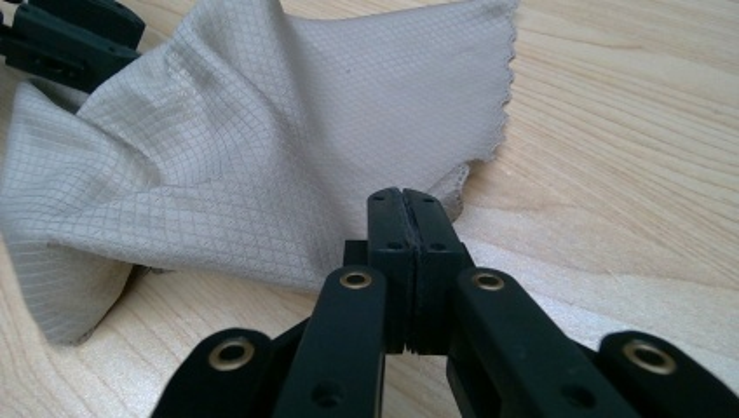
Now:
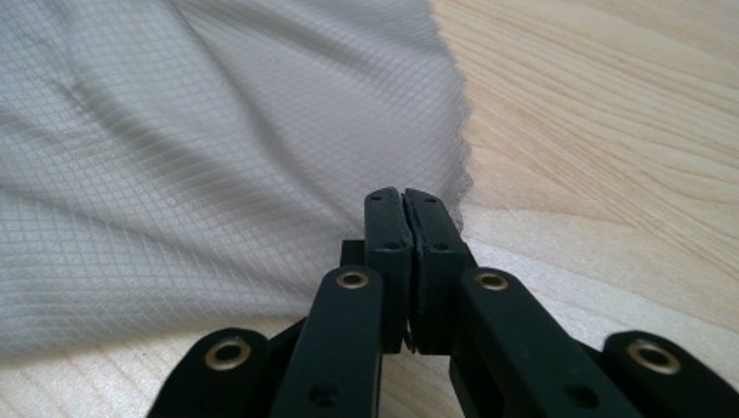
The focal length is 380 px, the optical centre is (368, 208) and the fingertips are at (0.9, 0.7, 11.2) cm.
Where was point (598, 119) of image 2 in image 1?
[699, 175]
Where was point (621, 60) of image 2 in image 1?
[716, 111]
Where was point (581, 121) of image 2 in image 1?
[678, 177]
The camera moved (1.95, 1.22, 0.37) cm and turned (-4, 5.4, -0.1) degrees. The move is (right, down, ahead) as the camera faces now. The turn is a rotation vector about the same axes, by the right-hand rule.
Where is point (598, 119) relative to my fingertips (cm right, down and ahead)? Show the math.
Match in image 1: (699, 175)
Lens distortion: small
With the camera's turn undone = (699, 175) rotated by (4, -5.4, 0.1) degrees = (643, 152)
Shift in x = 643 − 598 = 45 px
Pixels from centre = 643 − 368 = 275 px
Depth = (focal length × move right − pixels from centre × move ahead) ÷ shift = (380 × 1.95 − 275 × 0.37) ÷ 45 = (741 − 101.75) ÷ 45 = 639.25 ÷ 45 = 14.2 cm
Right of the camera = (x − centre x) × depth ÷ focal length = (598 − 368) × 14.2 ÷ 380 = 8.6 cm
Down from the camera = (y − centre y) × depth ÷ focal length = (119 − 208) × 14.2 ÷ 380 = -3.3 cm
Offset = (right, down, depth) − fingertips = (8.6, -3.3, 14.2) − (0.9, 0.7, 11.2) = (7.7, -4.0, 3.0) cm
Between the fingers? no
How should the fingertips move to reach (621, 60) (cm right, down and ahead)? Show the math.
Match in image 1: (716, 111)
Lens distortion: small
With the camera's turn undone = (716, 111) rotated by (4, -5.4, 0.1) degrees = (661, 91)
Shift in x = 661 − 621 = 40 px
Pixels from centre = 661 − 368 = 293 px
Depth = (focal length × move right − pixels from centre × move ahead) ÷ shift = (380 × 1.95 − 293 × 0.37) ÷ 40 = (741 − 108.41) ÷ 40 = 632.59 ÷ 40 = 15.8 cm
Right of the camera ≈ 10.6 cm
Down from the camera ≈ -6.3 cm
Offset = (right, down, depth) − fingertips = (10.6, -6.3, 15.8) − (0.9, 0.7, 11.2) = (9.7, -7.0, 4.6) cm
Between the fingers? no
